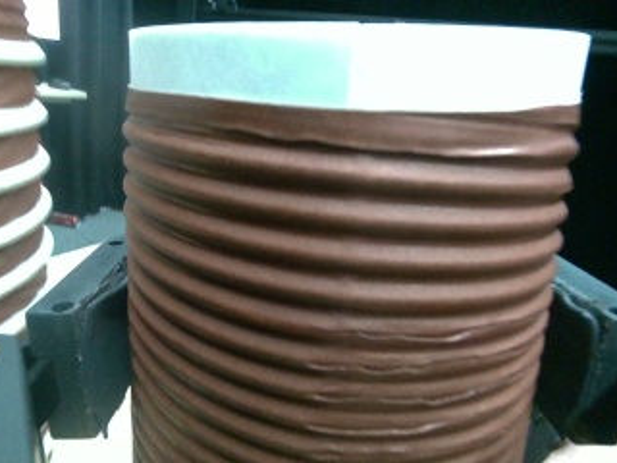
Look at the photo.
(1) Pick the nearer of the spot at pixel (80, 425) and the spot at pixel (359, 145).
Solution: the spot at pixel (359, 145)
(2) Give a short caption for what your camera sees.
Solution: Brown ribbed cylinder between dark gripper jaws
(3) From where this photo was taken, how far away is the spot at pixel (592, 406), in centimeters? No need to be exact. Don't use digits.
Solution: eight centimetres
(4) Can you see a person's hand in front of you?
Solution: No, there is no hand in view.
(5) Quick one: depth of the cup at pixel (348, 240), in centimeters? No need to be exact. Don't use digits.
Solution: five centimetres
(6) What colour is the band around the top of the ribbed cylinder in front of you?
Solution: White, with a pale green tint
